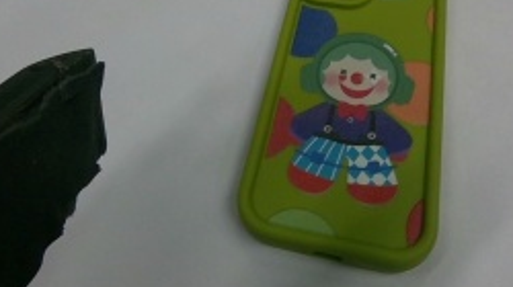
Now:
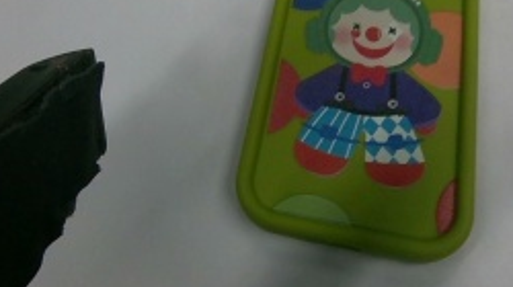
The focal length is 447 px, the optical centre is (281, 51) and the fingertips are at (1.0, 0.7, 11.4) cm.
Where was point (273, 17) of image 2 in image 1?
[274, 62]
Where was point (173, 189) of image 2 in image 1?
[179, 206]
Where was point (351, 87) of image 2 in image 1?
[338, 121]
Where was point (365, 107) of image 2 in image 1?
[348, 137]
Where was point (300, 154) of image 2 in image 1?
[293, 176]
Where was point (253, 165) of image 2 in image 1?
[252, 183]
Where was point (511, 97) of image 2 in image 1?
[472, 134]
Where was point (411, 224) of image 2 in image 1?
[385, 236]
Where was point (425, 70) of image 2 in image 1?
[400, 109]
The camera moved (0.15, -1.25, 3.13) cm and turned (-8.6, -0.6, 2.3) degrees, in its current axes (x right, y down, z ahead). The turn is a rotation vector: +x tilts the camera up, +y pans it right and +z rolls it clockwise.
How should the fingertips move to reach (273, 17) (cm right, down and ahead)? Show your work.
Same point in image 1: (274, 62)
Lens distortion: small
Without the rotation = (274, 62) rotated by (8.6, 0.6, -2.3) degrees = (278, -5)
Parallax in y = -5 − 17 = -22 px
Pixels from centre = -5 − 51 = -56 px
Depth = (focal length × move down − pixels from centre × move ahead) ÷ parallax = (447 × (-1.25) − (-56) × 3.13) ÷ (-22) = (-558.75 − (-175.28)) ÷ (-22) = -383.47 ÷ (-22) = 17.4 cm
Right of the camera = (x − centre x) × depth ÷ focal length = (273 − 281) × 17.4 ÷ 447 = -0.3 cm
Down from the camera = (y − centre y) × depth ÷ focal length = (17 − 51) × 17.4 ÷ 447 = -1.3 cm
From the fingertips = (right, down, depth) − fingertips = (-0.3, -1.3, 17.4) − (1.0, 0.7, 11.4) = (-1.3, -2.0, 6.0) cm
Between the fingers? no
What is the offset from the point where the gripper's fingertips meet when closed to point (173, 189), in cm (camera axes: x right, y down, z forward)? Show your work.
Same point in image 1: (179, 206)
Lens distortion: small
Without the rotation = (179, 206) rotated by (8.6, 0.6, -2.3) degrees = (193, 137)
Parallax in y = 137 − 189 = -52 px
Pixels from centre = 137 − 51 = 86 px
Depth = (focal length × move down − pixels from centre × move ahead) ÷ parallax = (447 × (-1.25) − 86 × 3.13) ÷ (-52) = (-558.75 − 269.18) ÷ (-52) = -827.93 ÷ (-52) = 15.9 cm
Right of the camera = (x − centre x) × depth ÷ focal length = (173 − 281) × 15.9 ÷ 447 = -3.8 cm
Down from the camera = (y − centre y) × depth ÷ focal length = (189 − 51) × 15.9 ÷ 447 = 4.9 cm
From the fingertips = (right, down, depth) − fingertips = (-3.8, 4.9, 15.9) − (1.0, 0.7, 11.4) = (-4.8, 4.2, 4.5) cm
Between the fingers? no
